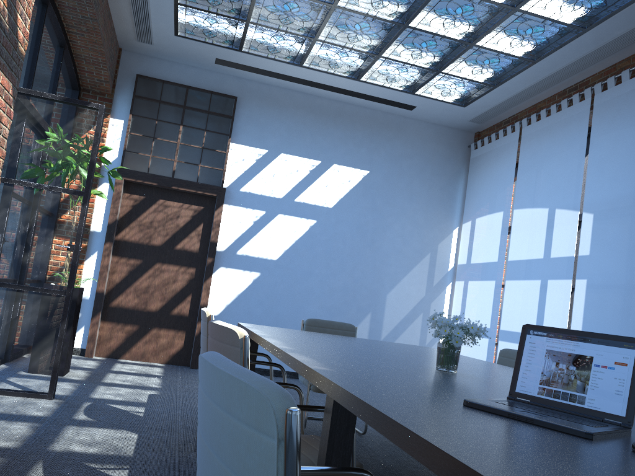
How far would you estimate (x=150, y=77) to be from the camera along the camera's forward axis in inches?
284

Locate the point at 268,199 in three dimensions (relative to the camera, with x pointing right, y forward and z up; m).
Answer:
(-0.67, 7.62, 0.84)

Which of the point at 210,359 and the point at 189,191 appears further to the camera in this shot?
the point at 189,191

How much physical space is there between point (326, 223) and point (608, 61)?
3898 millimetres

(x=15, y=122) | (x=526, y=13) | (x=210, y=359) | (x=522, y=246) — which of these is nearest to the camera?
(x=210, y=359)

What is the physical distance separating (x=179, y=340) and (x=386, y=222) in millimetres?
3342

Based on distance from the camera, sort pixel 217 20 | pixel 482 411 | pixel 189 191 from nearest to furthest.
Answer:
pixel 482 411
pixel 217 20
pixel 189 191

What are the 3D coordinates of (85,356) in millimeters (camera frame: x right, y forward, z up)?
(-2893, 6865, -1209)

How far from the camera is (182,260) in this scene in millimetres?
7346

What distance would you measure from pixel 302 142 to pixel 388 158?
4.27 feet

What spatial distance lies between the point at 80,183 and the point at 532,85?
5.16 metres

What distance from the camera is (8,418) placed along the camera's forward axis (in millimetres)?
3736

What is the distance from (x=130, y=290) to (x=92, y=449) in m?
4.05

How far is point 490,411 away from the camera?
5.33 feet

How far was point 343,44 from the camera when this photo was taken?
624cm

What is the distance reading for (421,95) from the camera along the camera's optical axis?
7330mm

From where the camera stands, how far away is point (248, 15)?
5.88 metres

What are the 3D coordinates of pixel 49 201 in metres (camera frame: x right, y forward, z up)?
(-2.20, 4.51, 0.48)

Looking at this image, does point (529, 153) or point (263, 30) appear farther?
point (529, 153)

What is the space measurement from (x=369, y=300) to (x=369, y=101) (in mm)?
2839

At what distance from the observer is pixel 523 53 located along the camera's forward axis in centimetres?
588

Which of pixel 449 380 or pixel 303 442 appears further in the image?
pixel 303 442

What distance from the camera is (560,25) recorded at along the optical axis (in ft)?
17.2
